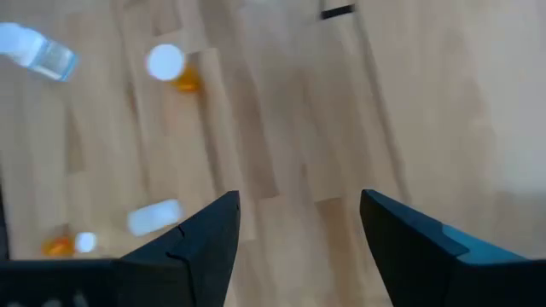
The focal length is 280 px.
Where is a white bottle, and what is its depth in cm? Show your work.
Pixel: (38, 54)
Opposite edges: (26, 66), (42, 35)
Apparent size = sqrt((42 - 26)^2 + (66 - 35)^2) = 35 px
Actual size ≈ 4.6 cm
Depth = focal length * actual size / apparent size = 280 * 4.6 / 35 = 36.8 cm
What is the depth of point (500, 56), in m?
0.224
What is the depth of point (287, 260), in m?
0.373
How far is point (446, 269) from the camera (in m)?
0.061
